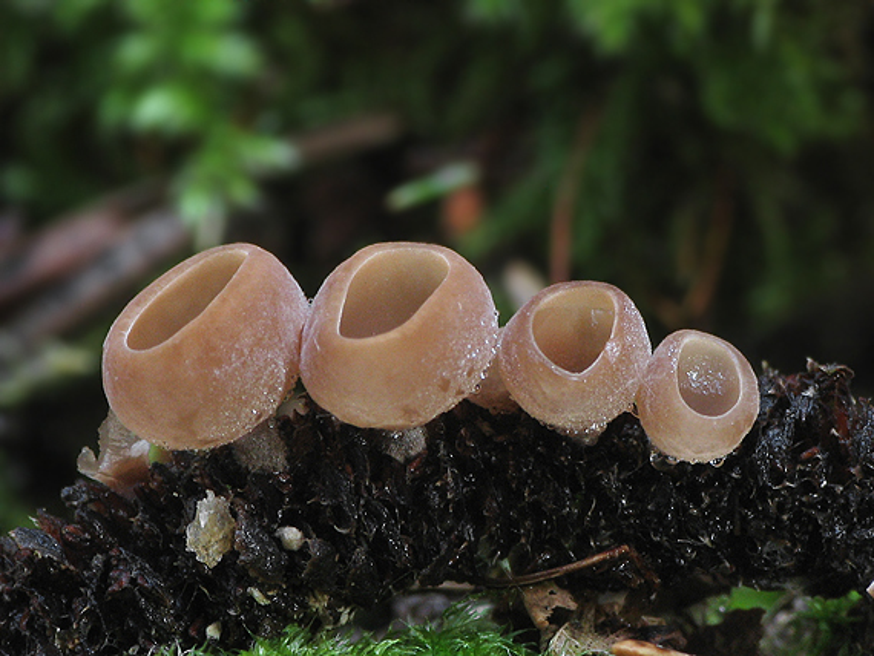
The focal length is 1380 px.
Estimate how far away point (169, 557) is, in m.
0.062
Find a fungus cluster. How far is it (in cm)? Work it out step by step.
Location: (407, 353)
Opposite edges: (108, 334), (752, 376)
Span in the image = √((752 − 108)² + (376 − 334)²) = 645 px
Physical span ≈ 2.8 cm
Distance from the camera = focal length × physical span ÷ span in the image = 1380 × 2.8 ÷ 645 = 6.0 cm
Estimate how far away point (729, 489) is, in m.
0.063
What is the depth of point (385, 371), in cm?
5.8
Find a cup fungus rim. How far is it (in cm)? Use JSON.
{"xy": [367, 261], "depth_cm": 6.1}
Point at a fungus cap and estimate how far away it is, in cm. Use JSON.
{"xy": [206, 348], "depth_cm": 5.8}
